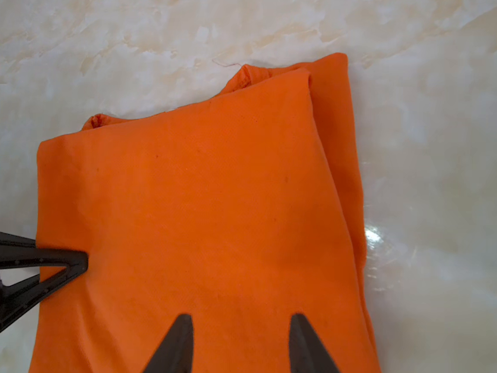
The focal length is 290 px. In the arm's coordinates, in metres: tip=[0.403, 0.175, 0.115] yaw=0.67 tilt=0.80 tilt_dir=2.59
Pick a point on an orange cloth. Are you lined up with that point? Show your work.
Orange cloth: pixel (196, 212)
Where the gripper would land if lowered straight down: (291, 303)
Gap right in the picture ≈ -0.064 m
Gap up in the picture ≈ 0.053 m
Picture right, in the arm's axes = (cos(yaw), sin(yaw)) = (cos(0.67), sin(0.67)) = (0.784, 0.621)
Picture up, in the arm's axes = (-sin(yaw), cos(yaw)) = (-0.621, 0.784)
Move = gap right × picture right + gap up × picture up = -0.064 × (0.784, 0.621) + 0.053 × (-0.621, 0.784) = (-0.083, 0.002) m
Target = tip + move = (0.403, 0.175) + (-0.083, 0.002) = (0.320, 0.177) m
Distance to move = √((-0.083)² + 0.002²) = 0.083 m
Lined up (within 0.02 m)? 0.083 ≥ 0.02, so no
